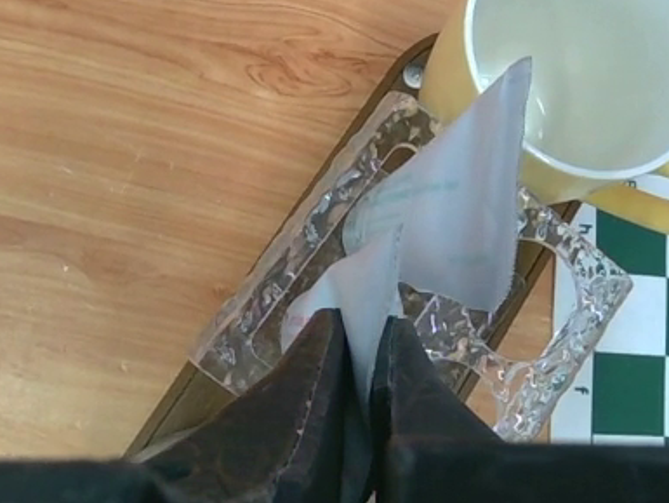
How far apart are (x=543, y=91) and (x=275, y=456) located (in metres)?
0.255

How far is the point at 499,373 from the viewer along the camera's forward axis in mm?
221

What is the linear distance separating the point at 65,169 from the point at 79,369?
0.267 feet

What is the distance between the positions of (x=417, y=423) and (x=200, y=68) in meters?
0.267

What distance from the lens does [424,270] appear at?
0.506 feet

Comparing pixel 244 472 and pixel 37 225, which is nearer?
pixel 244 472

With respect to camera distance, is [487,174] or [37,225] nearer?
[487,174]

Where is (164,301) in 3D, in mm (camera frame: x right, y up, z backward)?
(-69, -21, -314)

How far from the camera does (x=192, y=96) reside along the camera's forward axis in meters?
0.325

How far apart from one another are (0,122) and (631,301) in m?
0.286

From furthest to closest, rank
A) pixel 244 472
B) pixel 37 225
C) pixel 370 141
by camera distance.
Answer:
pixel 37 225
pixel 370 141
pixel 244 472

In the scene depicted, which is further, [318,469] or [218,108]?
[218,108]

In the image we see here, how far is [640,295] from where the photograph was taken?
1.115 ft

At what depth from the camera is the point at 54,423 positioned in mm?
304

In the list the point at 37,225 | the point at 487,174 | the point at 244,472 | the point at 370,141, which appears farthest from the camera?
the point at 37,225

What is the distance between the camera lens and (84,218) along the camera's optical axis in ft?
1.030

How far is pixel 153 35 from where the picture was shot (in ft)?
1.068

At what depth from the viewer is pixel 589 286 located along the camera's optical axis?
0.747ft

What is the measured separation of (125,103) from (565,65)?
0.594 ft

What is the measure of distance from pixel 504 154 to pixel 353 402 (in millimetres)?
56

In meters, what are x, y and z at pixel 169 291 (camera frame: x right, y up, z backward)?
(-0.067, -0.016, -0.315)

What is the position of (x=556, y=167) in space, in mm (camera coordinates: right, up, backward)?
(63, 23, -205)

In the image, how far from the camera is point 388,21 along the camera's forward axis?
340 mm
